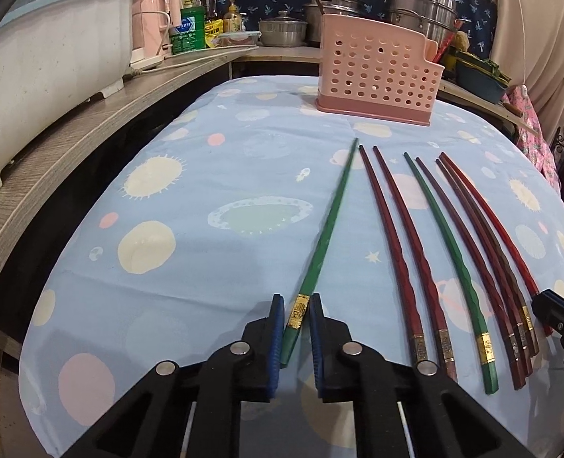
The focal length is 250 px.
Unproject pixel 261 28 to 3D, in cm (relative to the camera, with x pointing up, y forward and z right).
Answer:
(74.5, 68.2, -9.1)

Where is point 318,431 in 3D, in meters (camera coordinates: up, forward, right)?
(-0.091, 0.082, 0.015)

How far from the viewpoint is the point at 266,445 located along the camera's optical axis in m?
0.077

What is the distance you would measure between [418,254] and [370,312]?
0.189ft

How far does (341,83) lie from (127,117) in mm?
270

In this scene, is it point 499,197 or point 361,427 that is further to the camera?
point 499,197

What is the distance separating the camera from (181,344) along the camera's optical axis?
111mm

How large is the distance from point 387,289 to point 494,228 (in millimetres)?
145

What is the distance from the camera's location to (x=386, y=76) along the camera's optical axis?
0.265 meters

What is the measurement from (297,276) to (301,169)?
108 mm

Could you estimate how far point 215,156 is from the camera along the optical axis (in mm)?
229

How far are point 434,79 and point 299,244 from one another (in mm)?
332

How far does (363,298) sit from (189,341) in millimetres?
98

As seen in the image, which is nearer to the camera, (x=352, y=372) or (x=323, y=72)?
(x=352, y=372)

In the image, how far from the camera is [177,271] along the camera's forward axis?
0.142m

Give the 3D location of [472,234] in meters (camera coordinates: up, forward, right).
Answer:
(-0.004, 0.160, 0.159)

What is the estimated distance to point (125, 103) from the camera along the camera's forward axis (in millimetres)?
210

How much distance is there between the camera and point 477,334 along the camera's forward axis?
10.3 cm

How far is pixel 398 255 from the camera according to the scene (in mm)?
146

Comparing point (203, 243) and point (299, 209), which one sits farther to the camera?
point (299, 209)

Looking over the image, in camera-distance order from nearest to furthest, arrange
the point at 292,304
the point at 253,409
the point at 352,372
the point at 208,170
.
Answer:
the point at 352,372 → the point at 253,409 → the point at 292,304 → the point at 208,170

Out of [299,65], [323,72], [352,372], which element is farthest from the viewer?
[299,65]

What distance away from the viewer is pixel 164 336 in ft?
0.371
